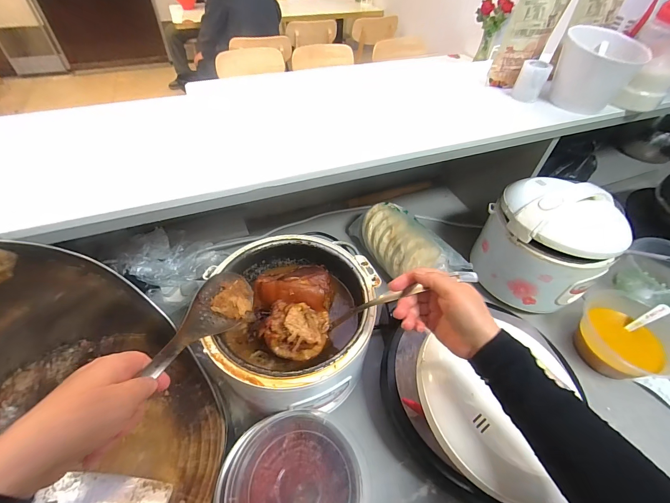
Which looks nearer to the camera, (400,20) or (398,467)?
(398,467)

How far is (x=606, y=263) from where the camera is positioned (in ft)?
1.805

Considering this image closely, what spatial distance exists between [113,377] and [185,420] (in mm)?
238

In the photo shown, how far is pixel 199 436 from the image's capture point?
432 mm

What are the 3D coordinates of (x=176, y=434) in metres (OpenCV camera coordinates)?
(-0.216, 0.249, 0.434)

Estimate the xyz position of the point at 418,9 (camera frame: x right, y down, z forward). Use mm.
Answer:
(564, -1631, 2152)

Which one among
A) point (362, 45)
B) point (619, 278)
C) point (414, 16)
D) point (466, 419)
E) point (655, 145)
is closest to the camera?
point (466, 419)

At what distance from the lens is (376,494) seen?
471mm

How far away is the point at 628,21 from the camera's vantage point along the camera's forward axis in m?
0.696

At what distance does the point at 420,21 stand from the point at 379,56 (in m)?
0.463

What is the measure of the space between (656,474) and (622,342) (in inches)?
18.49

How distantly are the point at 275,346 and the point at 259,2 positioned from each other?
2.226m

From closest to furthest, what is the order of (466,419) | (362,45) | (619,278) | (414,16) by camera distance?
1. (466,419)
2. (619,278)
3. (414,16)
4. (362,45)

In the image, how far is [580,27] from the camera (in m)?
0.604

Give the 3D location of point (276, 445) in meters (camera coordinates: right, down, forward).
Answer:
(-0.087, 0.289, 0.474)

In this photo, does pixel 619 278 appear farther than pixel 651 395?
Yes

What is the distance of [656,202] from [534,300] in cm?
45.6

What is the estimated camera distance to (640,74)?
0.586m

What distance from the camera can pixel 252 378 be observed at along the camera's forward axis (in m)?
0.394

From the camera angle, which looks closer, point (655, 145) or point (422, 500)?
point (422, 500)

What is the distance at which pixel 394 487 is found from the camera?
0.483 metres

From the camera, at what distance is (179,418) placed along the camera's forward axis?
44.6cm

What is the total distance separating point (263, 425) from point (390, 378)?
0.665 ft
